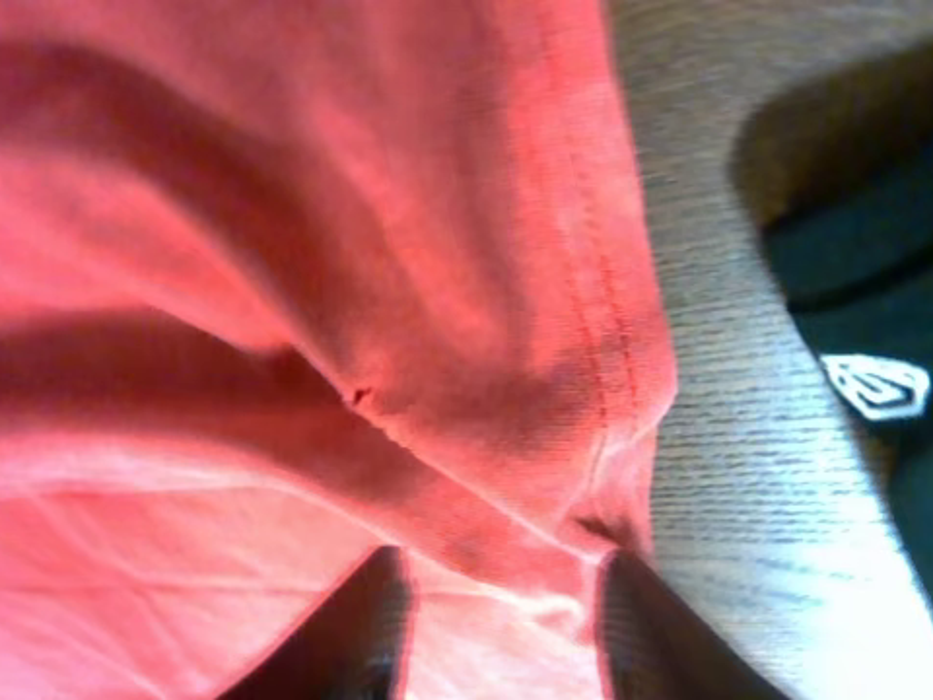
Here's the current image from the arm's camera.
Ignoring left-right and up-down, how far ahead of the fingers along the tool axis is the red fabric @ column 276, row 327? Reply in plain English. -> Roughly 5.3 cm.
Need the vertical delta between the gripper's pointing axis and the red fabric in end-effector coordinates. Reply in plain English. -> Just 1.9 cm up.
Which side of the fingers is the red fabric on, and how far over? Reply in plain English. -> Close to 4.9 cm left.
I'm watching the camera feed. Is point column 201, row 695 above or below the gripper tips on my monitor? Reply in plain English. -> Point column 201, row 695 appears below the gripper tips in the image.
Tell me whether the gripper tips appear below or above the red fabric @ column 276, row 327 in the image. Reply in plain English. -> The gripper tips appear below the red fabric @ column 276, row 327 in the image.
